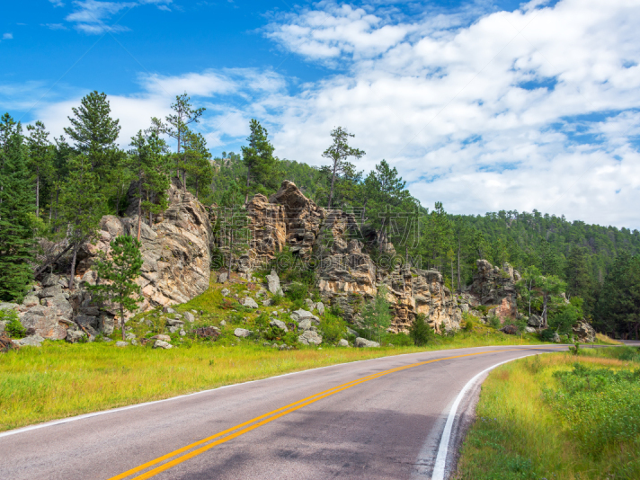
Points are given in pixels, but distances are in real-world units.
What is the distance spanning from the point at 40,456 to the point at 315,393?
301 inches

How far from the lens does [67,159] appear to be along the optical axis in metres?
44.7

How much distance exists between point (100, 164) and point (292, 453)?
4785cm

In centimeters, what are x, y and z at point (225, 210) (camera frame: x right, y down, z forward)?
(-1367, -420, 4806)

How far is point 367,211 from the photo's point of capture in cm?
5026

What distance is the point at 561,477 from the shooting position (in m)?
5.74

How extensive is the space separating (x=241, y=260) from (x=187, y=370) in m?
29.8

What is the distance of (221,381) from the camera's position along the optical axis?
13.6m

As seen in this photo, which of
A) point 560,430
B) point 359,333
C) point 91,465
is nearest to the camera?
point 91,465

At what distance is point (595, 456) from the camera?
7140mm

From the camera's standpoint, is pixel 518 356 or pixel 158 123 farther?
pixel 158 123

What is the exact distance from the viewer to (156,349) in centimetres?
2416

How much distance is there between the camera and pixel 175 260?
116ft

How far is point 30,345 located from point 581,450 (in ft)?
86.1

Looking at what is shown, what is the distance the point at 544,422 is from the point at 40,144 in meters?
62.9

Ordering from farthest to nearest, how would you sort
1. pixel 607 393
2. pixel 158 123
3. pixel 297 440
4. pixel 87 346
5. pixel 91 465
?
pixel 158 123, pixel 87 346, pixel 607 393, pixel 297 440, pixel 91 465

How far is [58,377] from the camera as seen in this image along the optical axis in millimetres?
13076

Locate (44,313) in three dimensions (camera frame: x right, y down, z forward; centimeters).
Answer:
(-1953, 519, 2348)

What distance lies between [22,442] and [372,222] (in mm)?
44941

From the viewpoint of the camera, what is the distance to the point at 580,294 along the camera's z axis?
258 feet

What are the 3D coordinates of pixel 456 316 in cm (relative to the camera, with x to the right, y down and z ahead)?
(2184, 1235, 5415)

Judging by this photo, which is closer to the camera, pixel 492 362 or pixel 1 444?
pixel 1 444
